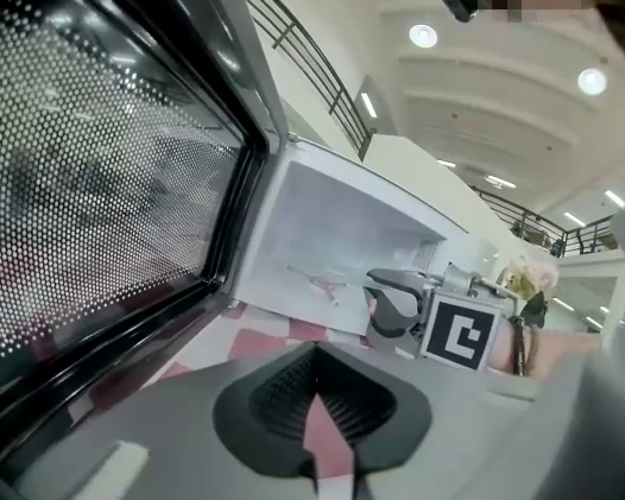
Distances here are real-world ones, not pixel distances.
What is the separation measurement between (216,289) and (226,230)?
0.065 meters

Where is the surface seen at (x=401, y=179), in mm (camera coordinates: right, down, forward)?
(1673, -1355, 3120)

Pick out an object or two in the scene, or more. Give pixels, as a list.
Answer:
- door (84,192)

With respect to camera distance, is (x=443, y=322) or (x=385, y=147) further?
(x=385, y=147)

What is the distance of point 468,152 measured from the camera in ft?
12.682

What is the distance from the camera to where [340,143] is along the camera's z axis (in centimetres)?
302.0

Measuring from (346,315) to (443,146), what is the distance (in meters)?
6.323

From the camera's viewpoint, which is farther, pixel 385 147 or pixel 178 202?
pixel 385 147

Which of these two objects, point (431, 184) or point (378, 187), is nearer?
point (378, 187)

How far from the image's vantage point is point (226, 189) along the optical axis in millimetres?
162

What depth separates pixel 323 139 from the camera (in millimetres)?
2741

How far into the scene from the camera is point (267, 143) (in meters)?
0.156

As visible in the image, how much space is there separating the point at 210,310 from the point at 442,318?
221mm

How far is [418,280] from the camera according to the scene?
19.3 cm

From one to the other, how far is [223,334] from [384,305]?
0.661 ft

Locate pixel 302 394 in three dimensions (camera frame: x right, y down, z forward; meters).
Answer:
(-0.006, 0.081, 0.084)

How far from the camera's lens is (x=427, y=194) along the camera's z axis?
9.451 feet

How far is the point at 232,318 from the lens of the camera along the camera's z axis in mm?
230
